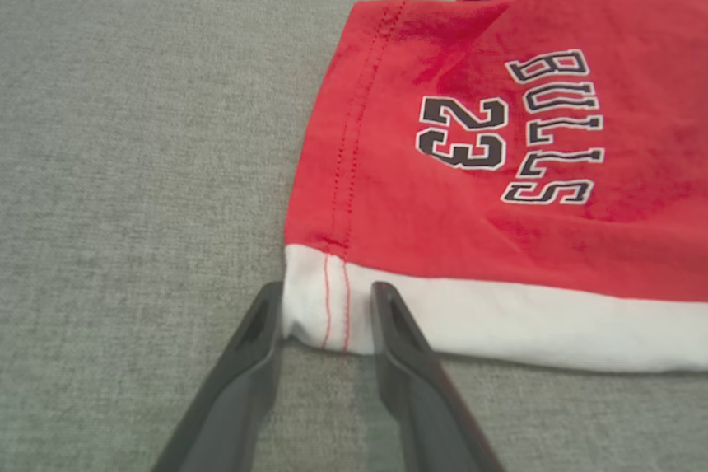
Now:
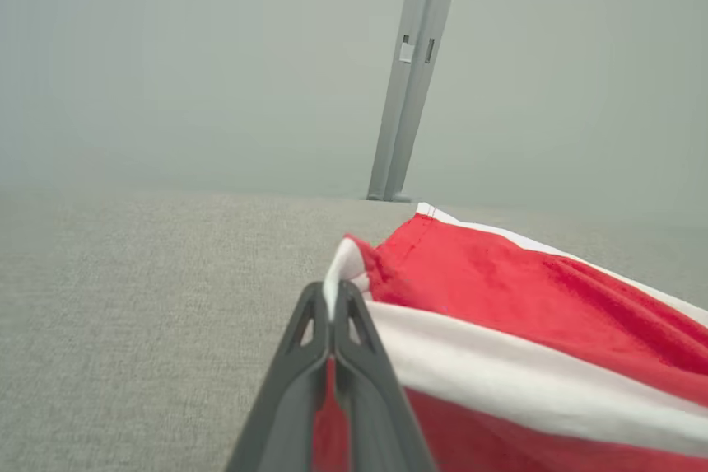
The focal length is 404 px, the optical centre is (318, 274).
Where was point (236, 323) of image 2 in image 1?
[157, 65]
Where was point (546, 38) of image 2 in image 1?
out of view
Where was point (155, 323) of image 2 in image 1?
[27, 55]
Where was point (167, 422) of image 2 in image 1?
[15, 179]
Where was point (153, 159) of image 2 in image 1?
out of view
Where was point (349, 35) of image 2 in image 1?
out of view
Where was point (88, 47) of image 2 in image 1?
out of view
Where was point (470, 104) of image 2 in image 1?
out of view
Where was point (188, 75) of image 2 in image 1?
out of view
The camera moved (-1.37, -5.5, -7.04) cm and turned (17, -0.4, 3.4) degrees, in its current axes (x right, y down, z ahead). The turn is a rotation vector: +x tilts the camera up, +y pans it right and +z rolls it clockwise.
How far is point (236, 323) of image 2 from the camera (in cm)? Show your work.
Match in image 1: (157, 65)
Lens distortion: small
Corrected for the turn = (157, 65) rotated by (-17, 0.4, -3.4) degrees = (168, 209)
Parallax in y = 209 - 323 = -114 px
Pixels from centre = 209 - 274 = -65 px
Depth = (focal length × move down - pixels from centre × move ahead) / parallax = (404 × (-5.5) - (-65) × (-7.04)) / (-114) = (-2222 - 457.6) / (-114) = -2679.6 / (-114) = 23.5 cm
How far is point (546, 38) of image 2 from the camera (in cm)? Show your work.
Match in image 1: out of view, so can't triangulate
Estimated depth ≈ 52.6 cm
